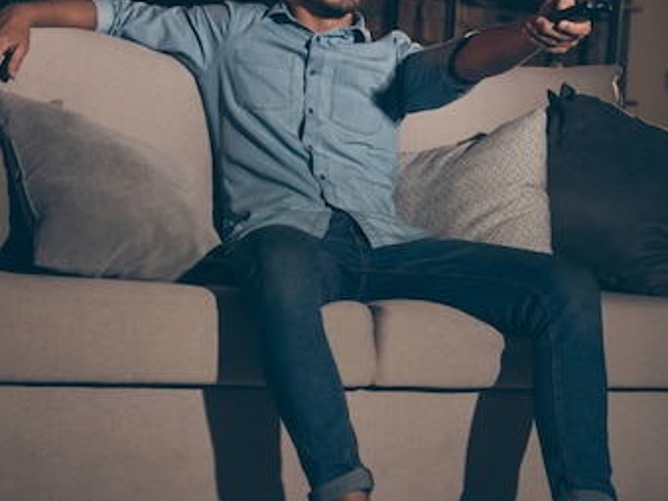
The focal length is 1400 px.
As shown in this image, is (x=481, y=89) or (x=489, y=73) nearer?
(x=489, y=73)

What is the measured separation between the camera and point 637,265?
8.59 ft

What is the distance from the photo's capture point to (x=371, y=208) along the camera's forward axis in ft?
8.42

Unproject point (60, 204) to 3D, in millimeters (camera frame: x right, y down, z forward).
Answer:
(-442, -75, 2247)

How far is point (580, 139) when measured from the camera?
2781mm

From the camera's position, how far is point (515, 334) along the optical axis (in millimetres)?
2313

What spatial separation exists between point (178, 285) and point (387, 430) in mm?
418

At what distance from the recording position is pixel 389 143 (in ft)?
8.84

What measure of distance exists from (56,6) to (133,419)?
0.87 meters

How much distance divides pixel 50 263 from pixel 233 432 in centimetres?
39

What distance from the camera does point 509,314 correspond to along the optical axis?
2250 mm

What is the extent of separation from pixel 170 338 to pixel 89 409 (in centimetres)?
16

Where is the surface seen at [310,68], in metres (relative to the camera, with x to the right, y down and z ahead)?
(-0.04, -0.34, 2.63)

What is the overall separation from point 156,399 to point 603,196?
1021mm

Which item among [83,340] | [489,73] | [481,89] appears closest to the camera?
[83,340]

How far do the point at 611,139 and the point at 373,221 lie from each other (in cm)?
60

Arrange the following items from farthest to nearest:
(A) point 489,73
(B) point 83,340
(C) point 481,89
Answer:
(C) point 481,89
(A) point 489,73
(B) point 83,340

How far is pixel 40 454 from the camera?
6.89ft

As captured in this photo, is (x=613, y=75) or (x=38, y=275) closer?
(x=38, y=275)

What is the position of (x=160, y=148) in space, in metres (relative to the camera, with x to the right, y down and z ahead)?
(-0.33, -0.19, 2.66)

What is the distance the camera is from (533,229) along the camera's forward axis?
8.70 feet

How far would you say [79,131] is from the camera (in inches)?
94.0

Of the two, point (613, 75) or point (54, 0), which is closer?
point (54, 0)
